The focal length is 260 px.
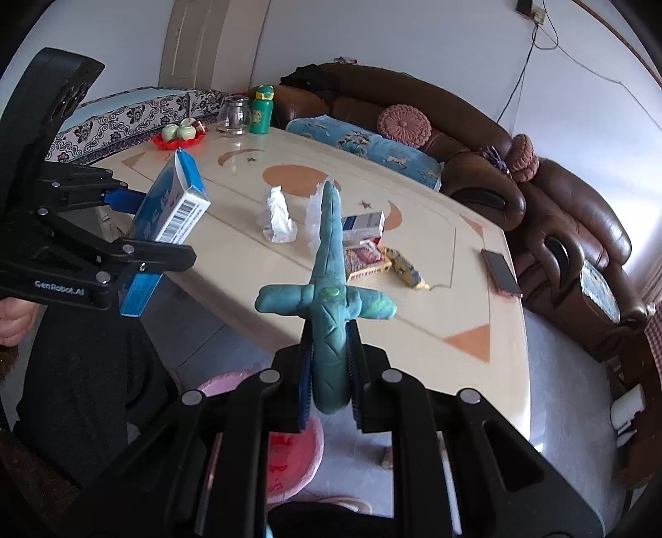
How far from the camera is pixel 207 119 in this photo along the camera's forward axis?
1.617 meters

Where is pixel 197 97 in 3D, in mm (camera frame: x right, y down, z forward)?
(-1014, -1274, 1407)

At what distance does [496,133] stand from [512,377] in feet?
5.647

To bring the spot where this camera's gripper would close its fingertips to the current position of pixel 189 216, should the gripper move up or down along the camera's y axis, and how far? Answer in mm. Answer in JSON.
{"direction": "up", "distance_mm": 64}

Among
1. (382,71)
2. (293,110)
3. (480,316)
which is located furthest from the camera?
(382,71)

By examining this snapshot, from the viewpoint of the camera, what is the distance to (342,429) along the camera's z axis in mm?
624

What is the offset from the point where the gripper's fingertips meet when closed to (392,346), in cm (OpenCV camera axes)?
(8.2, 7.4, 20.3)

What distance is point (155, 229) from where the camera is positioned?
4.74 inches

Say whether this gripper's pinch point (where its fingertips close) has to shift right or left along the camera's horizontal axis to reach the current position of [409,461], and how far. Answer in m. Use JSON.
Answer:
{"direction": "right", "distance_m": 0.017}

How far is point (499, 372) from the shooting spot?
0.329 m

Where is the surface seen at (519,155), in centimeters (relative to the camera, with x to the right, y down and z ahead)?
(132.1, -77.5, 129.6)

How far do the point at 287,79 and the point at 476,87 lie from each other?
4.794 ft

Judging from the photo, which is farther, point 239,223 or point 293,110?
point 293,110

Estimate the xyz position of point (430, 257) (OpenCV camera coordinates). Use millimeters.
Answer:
(211, -19, 517)

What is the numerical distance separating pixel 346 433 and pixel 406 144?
1590 mm

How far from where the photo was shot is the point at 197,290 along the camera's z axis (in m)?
0.356

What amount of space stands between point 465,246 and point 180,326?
90.0 cm

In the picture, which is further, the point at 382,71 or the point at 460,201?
the point at 382,71

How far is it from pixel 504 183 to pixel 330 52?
6.171ft

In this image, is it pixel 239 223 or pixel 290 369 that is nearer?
pixel 290 369

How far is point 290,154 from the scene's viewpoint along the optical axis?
768 mm

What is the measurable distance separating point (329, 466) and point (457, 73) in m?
2.420

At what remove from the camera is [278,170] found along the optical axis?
0.654m

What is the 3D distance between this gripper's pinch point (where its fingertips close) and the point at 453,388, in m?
0.273

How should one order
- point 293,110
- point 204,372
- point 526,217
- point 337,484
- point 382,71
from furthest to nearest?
point 382,71, point 293,110, point 526,217, point 204,372, point 337,484

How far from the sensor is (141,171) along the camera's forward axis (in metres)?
0.515

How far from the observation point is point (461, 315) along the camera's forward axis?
40.7cm
